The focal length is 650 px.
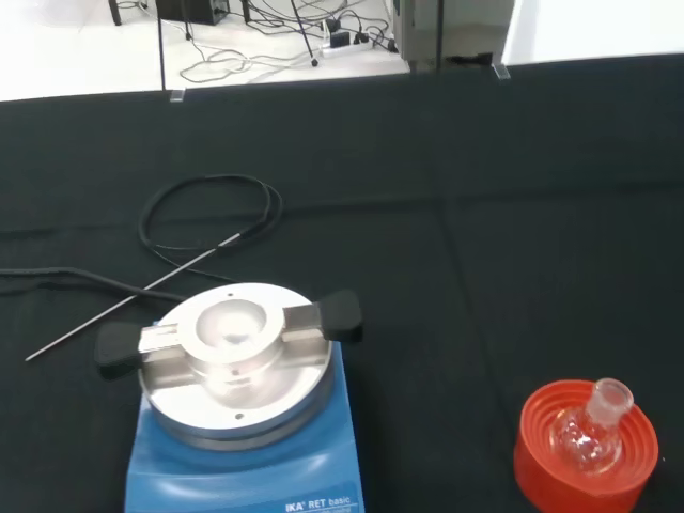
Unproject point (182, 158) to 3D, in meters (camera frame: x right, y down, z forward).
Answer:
(-0.214, -0.130, 0.862)

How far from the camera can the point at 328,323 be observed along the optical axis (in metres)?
0.471

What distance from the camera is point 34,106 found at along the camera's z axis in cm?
98.2

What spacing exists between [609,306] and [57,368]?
52.2 centimetres

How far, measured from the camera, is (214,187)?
2.654 ft

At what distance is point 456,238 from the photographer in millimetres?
720

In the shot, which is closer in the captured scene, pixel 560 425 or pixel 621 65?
pixel 560 425

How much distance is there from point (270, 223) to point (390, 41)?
2.318 m

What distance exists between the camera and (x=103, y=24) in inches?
123.58

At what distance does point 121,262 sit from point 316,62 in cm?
224.3

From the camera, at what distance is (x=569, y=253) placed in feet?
2.278

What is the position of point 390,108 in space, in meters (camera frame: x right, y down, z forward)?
(0.066, -0.215, 0.943)

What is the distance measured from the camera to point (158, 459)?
45.6cm

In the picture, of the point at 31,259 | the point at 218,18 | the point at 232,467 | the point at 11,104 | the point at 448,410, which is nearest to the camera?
the point at 232,467

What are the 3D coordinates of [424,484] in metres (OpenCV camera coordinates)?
(0.061, 0.175, 0.503)

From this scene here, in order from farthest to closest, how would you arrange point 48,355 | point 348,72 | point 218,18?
1. point 218,18
2. point 348,72
3. point 48,355

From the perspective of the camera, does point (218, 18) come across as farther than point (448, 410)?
Yes

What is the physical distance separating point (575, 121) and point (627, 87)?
0.439ft

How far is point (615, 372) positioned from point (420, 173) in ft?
1.140

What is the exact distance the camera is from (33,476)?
51.9 centimetres

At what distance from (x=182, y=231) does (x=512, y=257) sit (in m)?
0.368

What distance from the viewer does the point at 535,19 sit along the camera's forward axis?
1823 mm

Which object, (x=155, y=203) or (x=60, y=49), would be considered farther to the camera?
(x=60, y=49)
